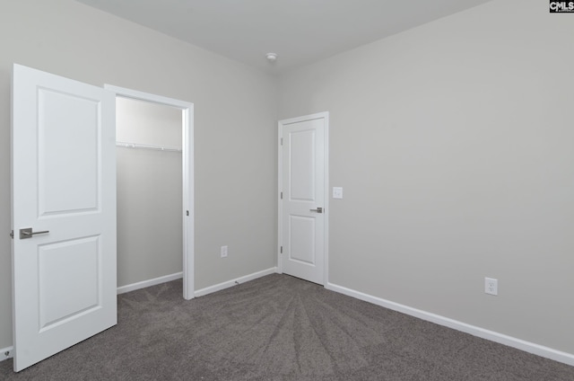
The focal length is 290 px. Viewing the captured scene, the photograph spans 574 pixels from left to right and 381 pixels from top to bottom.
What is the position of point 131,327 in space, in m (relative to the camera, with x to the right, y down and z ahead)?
(-1.35, 1.19, 2.53)

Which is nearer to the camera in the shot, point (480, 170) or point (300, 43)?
point (480, 170)

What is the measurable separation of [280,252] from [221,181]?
1331 mm

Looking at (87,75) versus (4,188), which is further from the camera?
(87,75)

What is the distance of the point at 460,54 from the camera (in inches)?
99.0

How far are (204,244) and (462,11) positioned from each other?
132 inches

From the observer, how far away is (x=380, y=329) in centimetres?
253

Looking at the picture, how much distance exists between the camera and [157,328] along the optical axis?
2518 mm

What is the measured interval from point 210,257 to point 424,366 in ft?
7.61

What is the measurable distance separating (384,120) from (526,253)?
166cm

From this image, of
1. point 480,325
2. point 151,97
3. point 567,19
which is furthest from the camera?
point 151,97

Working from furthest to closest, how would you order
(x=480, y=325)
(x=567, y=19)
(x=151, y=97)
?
(x=151, y=97), (x=480, y=325), (x=567, y=19)

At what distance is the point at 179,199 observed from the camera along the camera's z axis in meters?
3.91

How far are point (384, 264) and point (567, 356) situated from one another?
1432 mm

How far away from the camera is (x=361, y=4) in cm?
242

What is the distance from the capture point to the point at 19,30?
2121mm

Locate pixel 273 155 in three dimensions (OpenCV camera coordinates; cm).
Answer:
(-18, -49, 409)

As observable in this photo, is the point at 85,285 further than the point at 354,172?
No

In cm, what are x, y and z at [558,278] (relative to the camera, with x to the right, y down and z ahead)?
(197, 63, 211)

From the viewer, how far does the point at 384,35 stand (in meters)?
2.92

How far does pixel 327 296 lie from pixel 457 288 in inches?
51.2

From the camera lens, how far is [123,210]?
3.37 metres

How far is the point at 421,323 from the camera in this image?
8.71ft
